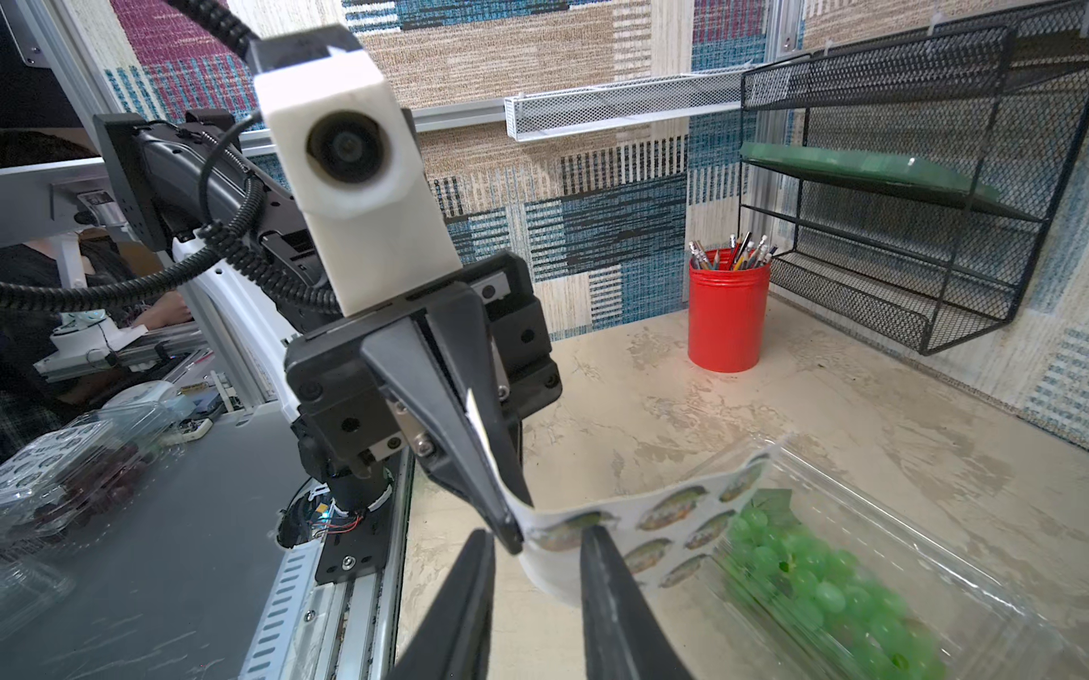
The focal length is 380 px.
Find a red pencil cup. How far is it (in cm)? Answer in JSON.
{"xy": [727, 296], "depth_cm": 54.5}
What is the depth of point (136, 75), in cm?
53.1
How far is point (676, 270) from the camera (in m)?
0.81
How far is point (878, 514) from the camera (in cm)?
37.5
